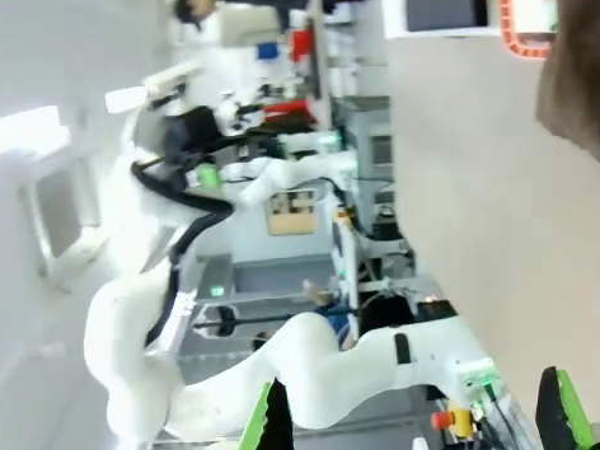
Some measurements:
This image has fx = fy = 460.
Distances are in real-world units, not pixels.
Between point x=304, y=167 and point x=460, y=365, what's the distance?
1.54 meters
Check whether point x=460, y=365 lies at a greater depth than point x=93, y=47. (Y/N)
N
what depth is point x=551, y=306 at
0.34 meters
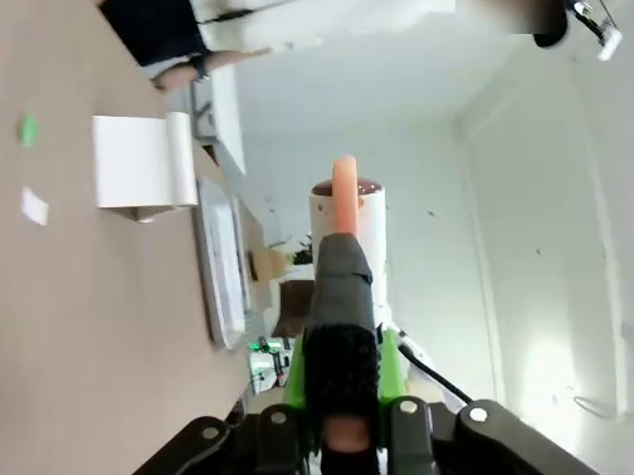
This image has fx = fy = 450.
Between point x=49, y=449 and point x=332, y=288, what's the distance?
0.28 meters
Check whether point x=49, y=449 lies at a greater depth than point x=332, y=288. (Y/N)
Y
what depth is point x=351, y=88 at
3.67 meters
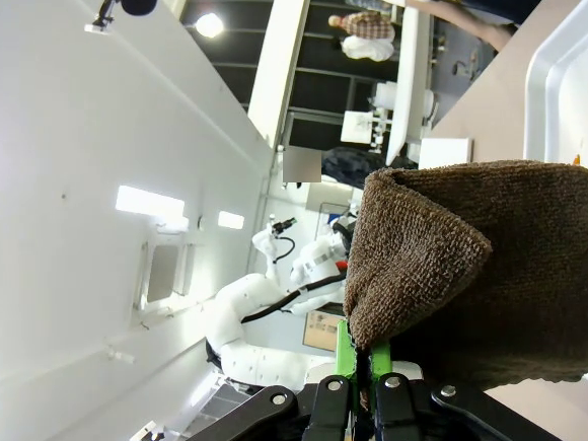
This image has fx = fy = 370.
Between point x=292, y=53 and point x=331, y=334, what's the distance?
4.93 meters
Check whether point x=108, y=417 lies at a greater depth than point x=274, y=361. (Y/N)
Y
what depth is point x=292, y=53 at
6.09 meters
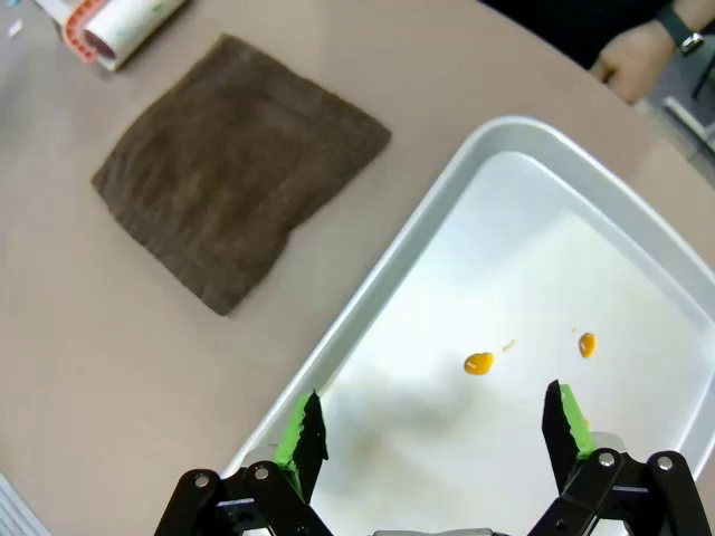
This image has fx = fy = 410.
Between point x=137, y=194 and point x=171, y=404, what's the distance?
0.14 meters
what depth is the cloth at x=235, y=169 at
0.25 meters
